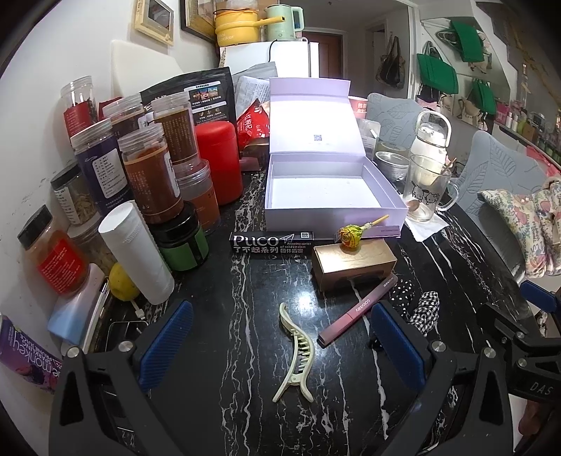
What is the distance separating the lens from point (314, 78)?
0.456m

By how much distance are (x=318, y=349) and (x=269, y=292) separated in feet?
0.304

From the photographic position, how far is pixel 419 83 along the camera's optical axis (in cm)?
126.4

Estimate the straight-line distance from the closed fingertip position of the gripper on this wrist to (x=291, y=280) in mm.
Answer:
143

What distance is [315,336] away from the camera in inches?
8.37

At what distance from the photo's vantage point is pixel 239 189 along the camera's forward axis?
415mm

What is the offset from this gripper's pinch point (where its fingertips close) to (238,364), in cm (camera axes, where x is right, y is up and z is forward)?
(-4.2, -9.6, 6.0)

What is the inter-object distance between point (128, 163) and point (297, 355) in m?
0.275

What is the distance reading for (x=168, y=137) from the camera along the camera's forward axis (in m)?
0.247

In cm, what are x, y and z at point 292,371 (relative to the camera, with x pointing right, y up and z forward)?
(1.2, -12.5, 17.2)

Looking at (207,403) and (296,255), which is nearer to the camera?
(207,403)

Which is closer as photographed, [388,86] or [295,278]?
[295,278]

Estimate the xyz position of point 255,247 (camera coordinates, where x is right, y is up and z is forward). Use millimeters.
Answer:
(-33, -14, 302)

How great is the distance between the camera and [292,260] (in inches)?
11.68

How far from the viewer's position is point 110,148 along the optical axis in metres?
0.177

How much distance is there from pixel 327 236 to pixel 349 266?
3.57 inches

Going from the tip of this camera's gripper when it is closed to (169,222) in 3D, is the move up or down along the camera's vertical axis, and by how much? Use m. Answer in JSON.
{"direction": "up", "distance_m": 0.053}

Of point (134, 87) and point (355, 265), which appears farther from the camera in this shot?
point (134, 87)

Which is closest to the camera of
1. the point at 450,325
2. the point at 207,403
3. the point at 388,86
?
the point at 207,403

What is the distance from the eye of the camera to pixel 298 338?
205 mm

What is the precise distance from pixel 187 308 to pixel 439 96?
2.331m

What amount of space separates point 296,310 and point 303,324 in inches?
0.77

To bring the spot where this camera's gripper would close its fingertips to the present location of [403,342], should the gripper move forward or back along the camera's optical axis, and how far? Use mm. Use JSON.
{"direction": "back", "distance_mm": 61}

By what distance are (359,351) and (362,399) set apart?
0.054m

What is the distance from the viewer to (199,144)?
0.314 m

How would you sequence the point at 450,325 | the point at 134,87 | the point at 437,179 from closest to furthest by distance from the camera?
1. the point at 450,325
2. the point at 437,179
3. the point at 134,87

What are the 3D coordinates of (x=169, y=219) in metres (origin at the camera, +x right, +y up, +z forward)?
(-0.137, 0.023, 0.245)
